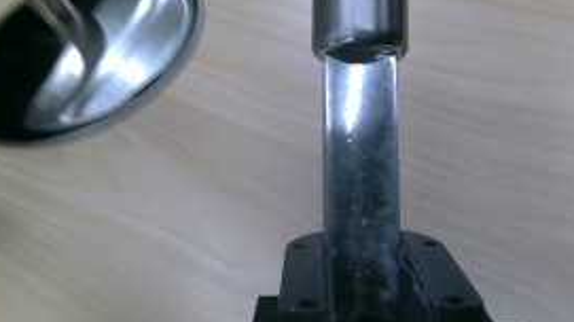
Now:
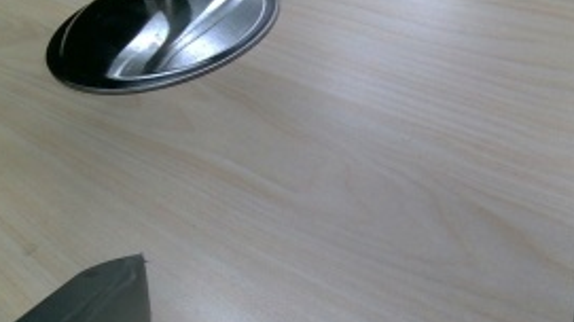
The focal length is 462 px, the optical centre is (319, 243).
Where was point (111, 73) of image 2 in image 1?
[28, 122]
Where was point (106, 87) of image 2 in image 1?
[25, 140]
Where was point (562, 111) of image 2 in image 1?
[509, 140]
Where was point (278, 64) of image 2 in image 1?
[205, 95]
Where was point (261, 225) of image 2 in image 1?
[198, 312]
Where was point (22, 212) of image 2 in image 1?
out of view
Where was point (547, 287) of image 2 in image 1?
out of view
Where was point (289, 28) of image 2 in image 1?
[215, 43]
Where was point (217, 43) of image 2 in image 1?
[137, 73]
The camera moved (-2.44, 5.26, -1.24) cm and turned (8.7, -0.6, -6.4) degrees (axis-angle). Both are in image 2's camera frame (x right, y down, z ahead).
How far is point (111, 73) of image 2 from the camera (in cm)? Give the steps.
In image 1: (28, 122)
Lens distortion: small
Corrected for the turn = (28, 122) rotated by (-8.7, 0.6, 6.4) degrees = (55, 165)
Disparity in y = 165 - 73 = 92 px
Pixels from centre = 165 - 243 = -78 px
Depth = (focal length * move down - pixels from centre * move ahead) / disparity = (462 * 5.26 - (-78) * (-1.24)) / 92 = (2430.12 - 96.72) / 92 = 2333.4 / 92 = 25.4 cm
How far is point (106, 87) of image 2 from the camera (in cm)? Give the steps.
In image 1: (25, 140)
Lens distortion: small
Corrected for the turn = (25, 140) rotated by (-8.7, 0.6, 6.4) degrees = (48, 182)
Disparity in y = 182 - 87 = 95 px
Pixels from centre = 182 - 243 = -61 px
Depth = (focal length * move down - pixels from centre * move ahead) / disparity = (462 * 5.26 - (-61) * (-1.24)) / 95 = (2430.12 - 75.64) / 95 = 2354.48 / 95 = 24.8 cm
